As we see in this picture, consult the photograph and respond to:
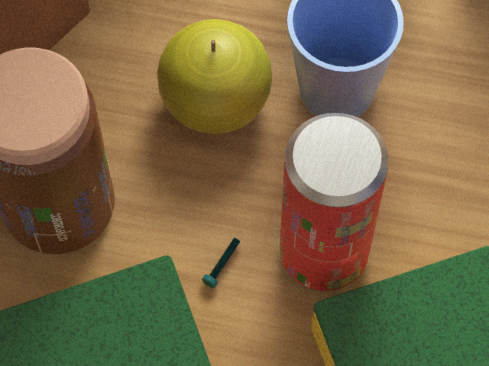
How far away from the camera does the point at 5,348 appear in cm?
76.6

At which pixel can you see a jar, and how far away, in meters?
[50,154], 0.709 meters

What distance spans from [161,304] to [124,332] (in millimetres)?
26

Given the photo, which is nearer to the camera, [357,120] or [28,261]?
[357,120]

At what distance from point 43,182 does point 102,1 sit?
0.208 meters

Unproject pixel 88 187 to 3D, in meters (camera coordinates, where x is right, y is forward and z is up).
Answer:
(-0.086, 0.763, -0.002)

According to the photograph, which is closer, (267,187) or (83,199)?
(83,199)

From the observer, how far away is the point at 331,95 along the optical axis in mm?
821

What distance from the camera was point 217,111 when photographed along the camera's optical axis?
814 millimetres

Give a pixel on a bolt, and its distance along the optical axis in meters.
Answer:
[220, 264], 0.818 meters

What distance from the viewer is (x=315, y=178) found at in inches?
27.58

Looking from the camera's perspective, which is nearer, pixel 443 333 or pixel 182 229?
pixel 443 333

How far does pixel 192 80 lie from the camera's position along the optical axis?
809mm

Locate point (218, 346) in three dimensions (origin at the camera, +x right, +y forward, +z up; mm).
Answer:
(-15, 804, -95)

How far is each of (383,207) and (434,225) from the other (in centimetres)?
3.2

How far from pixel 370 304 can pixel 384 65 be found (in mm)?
139

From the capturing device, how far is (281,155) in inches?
33.63

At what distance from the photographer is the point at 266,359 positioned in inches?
31.53

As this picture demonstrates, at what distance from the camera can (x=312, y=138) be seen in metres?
0.710
